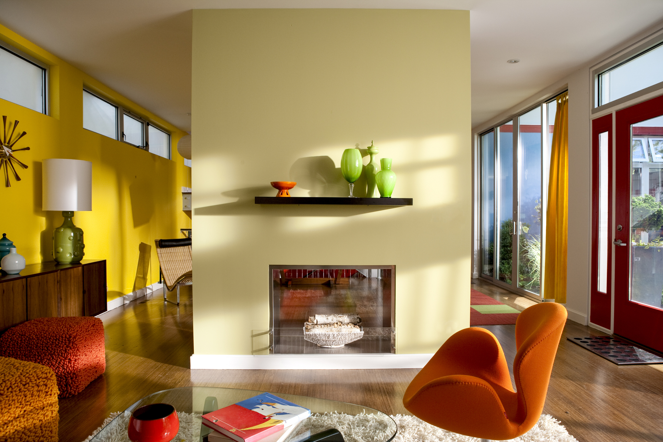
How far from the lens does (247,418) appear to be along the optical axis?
1.37 m

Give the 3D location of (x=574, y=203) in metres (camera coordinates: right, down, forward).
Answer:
(2.56, -0.18, 4.21)

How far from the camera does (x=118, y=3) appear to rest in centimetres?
285

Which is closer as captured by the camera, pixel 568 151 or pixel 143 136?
pixel 568 151

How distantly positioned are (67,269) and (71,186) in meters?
0.77

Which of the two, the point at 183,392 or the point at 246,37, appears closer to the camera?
the point at 183,392

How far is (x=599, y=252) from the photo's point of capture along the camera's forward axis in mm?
3857

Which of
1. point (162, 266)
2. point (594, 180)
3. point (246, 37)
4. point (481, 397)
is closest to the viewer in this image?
point (481, 397)

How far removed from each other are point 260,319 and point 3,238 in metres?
2.18

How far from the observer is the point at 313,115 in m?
2.94

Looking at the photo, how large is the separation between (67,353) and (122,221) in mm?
2929

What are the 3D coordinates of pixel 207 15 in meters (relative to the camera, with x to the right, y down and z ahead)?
(-0.90, -1.49, 2.89)

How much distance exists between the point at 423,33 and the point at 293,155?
1.31 m

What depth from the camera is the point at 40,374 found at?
187 cm

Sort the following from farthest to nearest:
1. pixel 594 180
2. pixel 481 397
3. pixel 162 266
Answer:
pixel 162 266, pixel 594 180, pixel 481 397

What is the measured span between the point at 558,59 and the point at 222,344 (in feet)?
13.2

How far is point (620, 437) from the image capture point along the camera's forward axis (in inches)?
79.0

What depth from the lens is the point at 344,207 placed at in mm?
2963

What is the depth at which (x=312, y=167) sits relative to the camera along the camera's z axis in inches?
116

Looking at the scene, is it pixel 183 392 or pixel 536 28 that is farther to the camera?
pixel 536 28

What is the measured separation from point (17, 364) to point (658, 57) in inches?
190

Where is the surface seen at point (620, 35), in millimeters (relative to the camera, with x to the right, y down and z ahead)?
(2460, -1576, 3398)

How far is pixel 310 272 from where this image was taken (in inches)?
117
